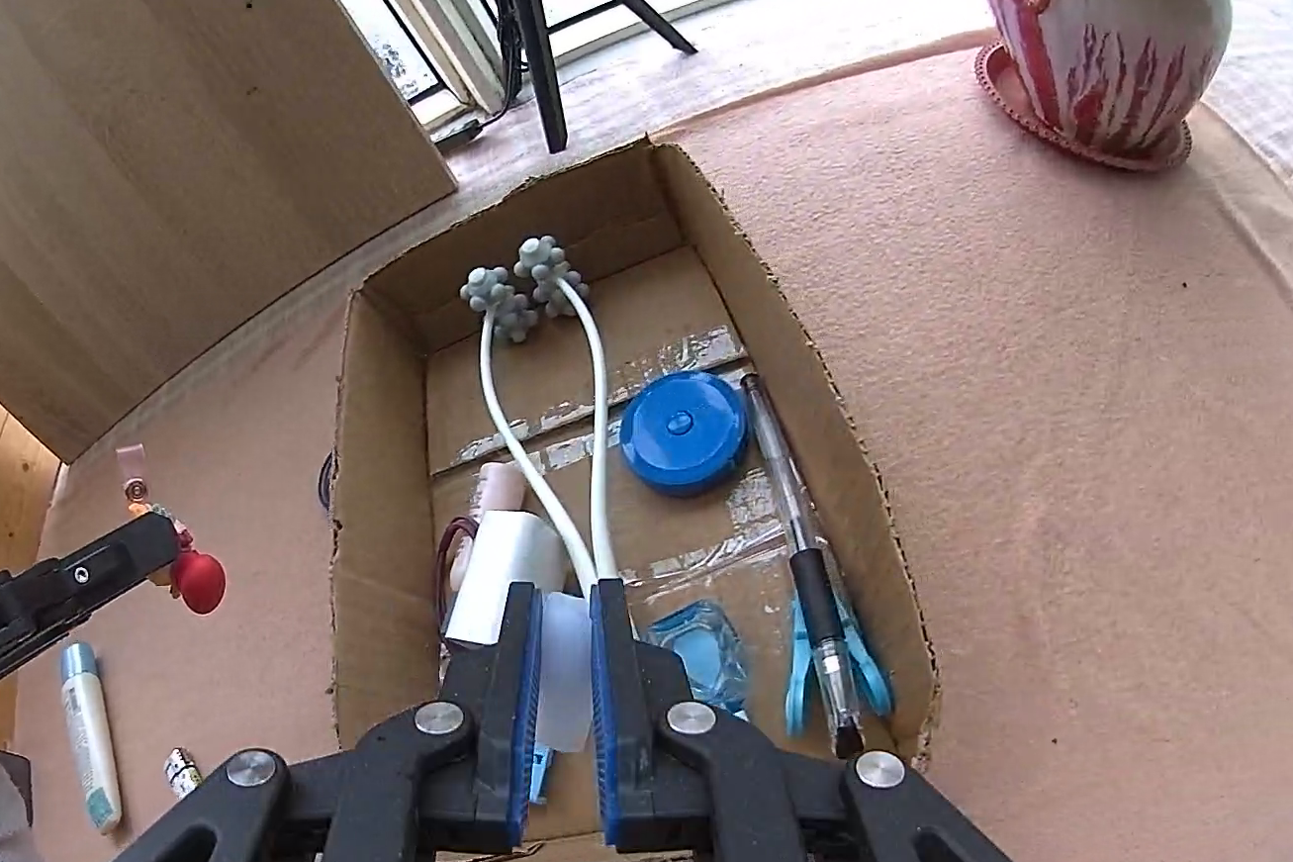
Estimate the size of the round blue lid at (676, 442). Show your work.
Physical span ≈ 4.9 cm
Edge pixels: (644, 481), (725, 383)
Span in the image = √((725 - 644)² + (481 - 383)²) = 127 px
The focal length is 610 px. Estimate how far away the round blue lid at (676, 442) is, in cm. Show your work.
Distance from the camera = focal length · physical span / span in the image = 610 · 4.9 / 127 = 23.5 cm
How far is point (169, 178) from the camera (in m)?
0.360
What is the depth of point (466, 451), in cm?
27.9
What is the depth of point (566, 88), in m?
0.438
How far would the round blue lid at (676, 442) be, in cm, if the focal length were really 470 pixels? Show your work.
Distance from the camera = focal length · physical span / span in the image = 470 · 4.9 / 127 = 18.1 cm
